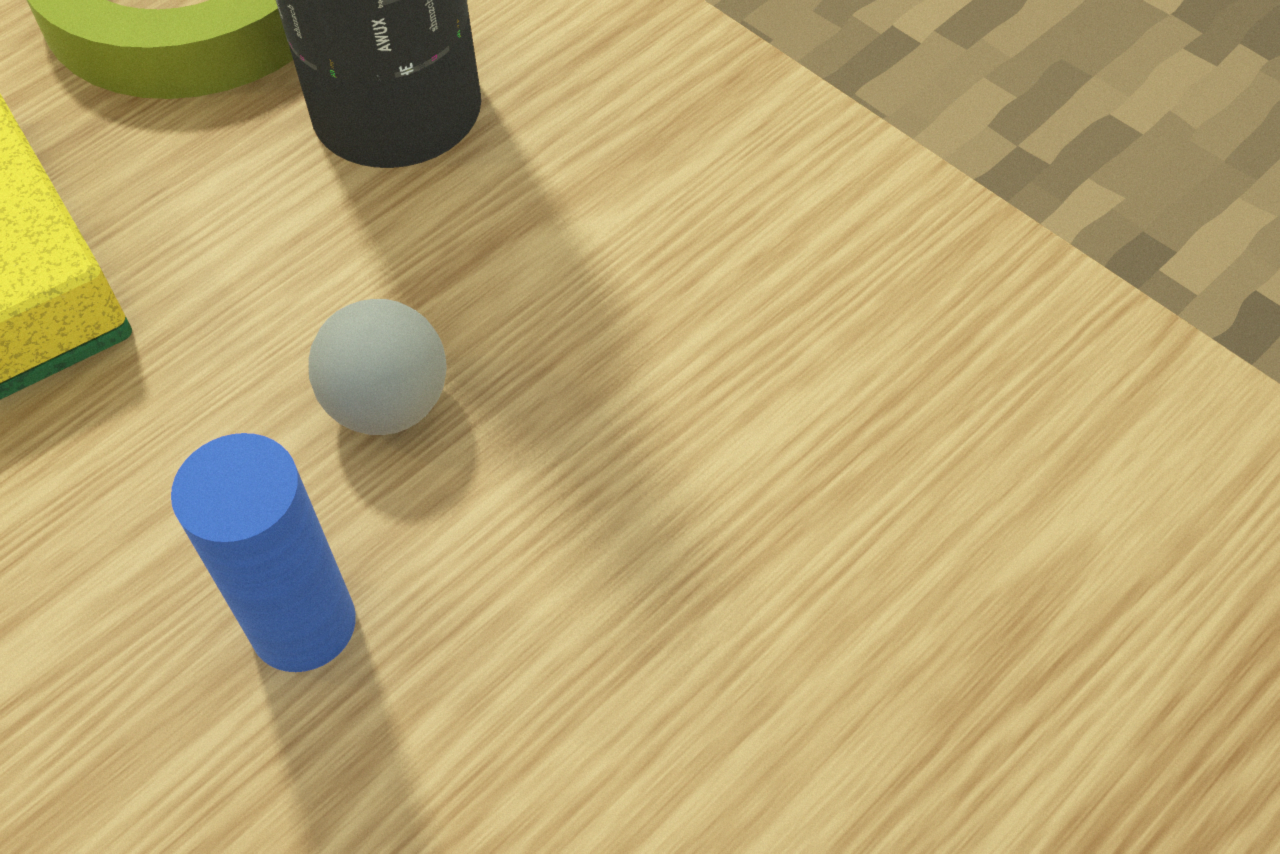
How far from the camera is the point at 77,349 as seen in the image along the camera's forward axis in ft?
1.48

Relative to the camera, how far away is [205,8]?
0.51 m

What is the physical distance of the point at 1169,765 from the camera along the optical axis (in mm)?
379

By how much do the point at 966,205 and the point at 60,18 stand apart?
31.6cm

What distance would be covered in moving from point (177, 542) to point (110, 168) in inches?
6.00

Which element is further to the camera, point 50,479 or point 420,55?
point 420,55

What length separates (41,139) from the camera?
1.661ft

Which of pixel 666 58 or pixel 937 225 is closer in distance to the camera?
pixel 937 225

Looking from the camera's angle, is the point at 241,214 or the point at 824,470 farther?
the point at 241,214

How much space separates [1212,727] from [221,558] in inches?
10.12

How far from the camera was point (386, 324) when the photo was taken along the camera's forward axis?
0.41 metres

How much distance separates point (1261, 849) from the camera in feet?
1.20

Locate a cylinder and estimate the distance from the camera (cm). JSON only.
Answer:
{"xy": [265, 549], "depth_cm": 34.1}

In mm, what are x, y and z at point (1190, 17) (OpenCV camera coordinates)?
(661, -491, 1751)

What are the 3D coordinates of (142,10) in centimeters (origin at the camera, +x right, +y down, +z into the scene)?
(-17.2, -14.4, 50.5)

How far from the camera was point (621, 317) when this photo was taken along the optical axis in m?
0.46

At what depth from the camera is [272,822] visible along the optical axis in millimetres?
375
